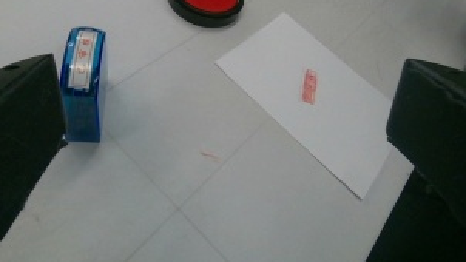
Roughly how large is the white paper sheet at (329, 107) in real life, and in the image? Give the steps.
Physical size ≈ 14.8 cm
Edges: (252, 35), (385, 159)
Size in the image = sqrt((385 - 252)^2 + (159 - 35)^2) = 182 px
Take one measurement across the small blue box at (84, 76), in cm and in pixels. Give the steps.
Physical size ≈ 6.9 cm
Edges: (84, 26), (84, 141)
Size in the image = 141 - 26 = 115 px
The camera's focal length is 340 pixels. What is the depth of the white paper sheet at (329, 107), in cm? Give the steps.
Distance = focal length * physical size / size in the image = 340 * 14.8 / 182 = 27.6 cm
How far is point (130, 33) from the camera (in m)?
0.265
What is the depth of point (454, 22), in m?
0.395
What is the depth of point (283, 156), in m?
0.240
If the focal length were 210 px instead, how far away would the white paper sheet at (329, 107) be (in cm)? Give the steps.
Distance = focal length * physical size / size in the image = 210 * 14.8 / 182 = 17.1 cm
